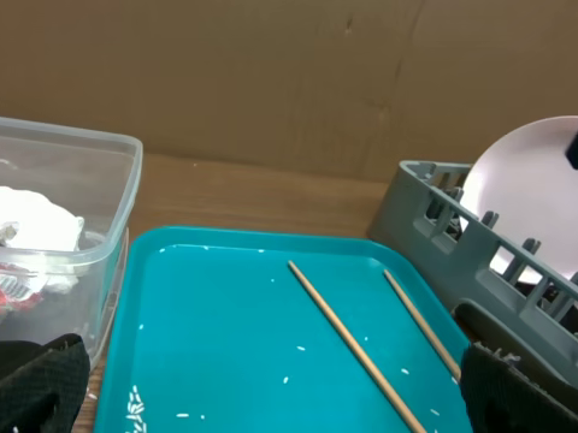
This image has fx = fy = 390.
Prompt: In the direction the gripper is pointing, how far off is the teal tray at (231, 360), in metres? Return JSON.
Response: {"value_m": 0.145}

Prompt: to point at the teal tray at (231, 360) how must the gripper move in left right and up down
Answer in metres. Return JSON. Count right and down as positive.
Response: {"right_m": -0.034, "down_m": 0.153}

